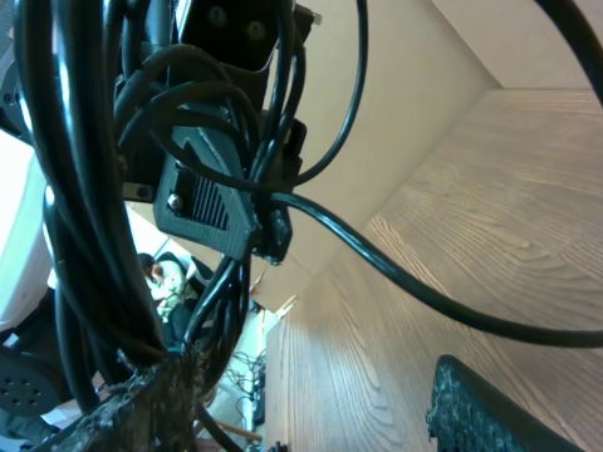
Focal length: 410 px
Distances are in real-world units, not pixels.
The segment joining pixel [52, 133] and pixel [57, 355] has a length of 13.6 inches.
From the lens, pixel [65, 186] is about 3.3 inches away.
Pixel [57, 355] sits 14.1 inches from the camera.
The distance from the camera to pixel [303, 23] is 7.5 inches.
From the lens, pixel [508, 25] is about 26.0 inches away.
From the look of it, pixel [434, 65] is 34.8 inches from the camera.
